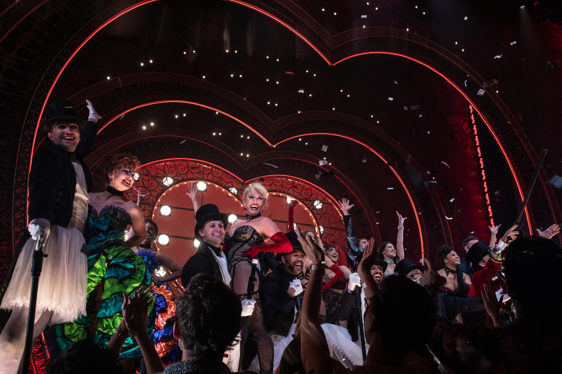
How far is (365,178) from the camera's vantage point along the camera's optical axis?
32.9ft

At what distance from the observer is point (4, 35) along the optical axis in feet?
15.1

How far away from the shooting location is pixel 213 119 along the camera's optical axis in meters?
8.85

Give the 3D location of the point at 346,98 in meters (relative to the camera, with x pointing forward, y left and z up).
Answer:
(8.40, -1.31, 1.77)

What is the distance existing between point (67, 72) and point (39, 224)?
4.65 m

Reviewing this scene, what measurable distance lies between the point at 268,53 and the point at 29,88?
3913mm

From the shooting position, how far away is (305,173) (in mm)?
10648

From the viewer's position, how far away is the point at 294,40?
7.01 metres

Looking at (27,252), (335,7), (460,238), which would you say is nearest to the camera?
(27,252)

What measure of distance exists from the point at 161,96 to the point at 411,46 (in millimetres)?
4508

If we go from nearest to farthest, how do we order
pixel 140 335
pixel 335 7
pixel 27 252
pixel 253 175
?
pixel 140 335, pixel 27 252, pixel 335 7, pixel 253 175

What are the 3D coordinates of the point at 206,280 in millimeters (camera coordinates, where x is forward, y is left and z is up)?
(1629, 291, -363)

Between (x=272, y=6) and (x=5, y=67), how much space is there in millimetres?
3688

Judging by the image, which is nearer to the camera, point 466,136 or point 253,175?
point 466,136

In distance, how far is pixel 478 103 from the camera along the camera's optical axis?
681 cm

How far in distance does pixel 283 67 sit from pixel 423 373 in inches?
267

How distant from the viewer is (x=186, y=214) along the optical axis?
30.5 ft

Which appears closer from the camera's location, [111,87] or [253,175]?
[111,87]

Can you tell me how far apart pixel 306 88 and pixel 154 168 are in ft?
12.1

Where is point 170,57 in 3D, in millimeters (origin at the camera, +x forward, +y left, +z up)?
(7312, 1928, 2267)

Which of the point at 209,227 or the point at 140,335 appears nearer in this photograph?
the point at 140,335

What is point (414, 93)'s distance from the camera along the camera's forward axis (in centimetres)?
759

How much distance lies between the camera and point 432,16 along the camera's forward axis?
21.7 feet
